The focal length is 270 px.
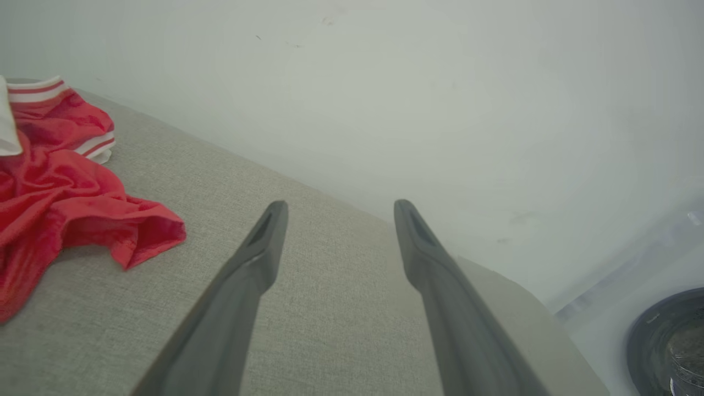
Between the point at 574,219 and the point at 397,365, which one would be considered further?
the point at 574,219

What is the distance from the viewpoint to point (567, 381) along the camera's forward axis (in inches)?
16.24

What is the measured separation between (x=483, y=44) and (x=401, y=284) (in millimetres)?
523

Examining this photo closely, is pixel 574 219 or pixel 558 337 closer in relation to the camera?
pixel 558 337

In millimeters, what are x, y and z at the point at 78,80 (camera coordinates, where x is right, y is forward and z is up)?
(-577, 536, 233)

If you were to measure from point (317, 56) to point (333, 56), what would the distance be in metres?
0.033

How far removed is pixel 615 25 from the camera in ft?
1.812

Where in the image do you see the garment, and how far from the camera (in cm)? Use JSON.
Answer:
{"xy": [55, 187], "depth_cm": 19.2}

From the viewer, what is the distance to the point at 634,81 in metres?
0.618

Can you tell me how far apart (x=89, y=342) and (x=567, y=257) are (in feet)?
3.911

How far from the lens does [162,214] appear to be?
0.221 m

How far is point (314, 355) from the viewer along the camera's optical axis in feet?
0.770

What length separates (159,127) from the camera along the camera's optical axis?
1.316ft

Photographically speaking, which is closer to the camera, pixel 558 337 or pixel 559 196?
pixel 558 337

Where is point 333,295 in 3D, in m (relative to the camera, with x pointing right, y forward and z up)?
(-0.020, 0.297, -0.117)

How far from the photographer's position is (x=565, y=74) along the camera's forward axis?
0.603m

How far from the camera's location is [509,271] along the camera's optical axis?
0.916 m

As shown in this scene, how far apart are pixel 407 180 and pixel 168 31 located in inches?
24.25
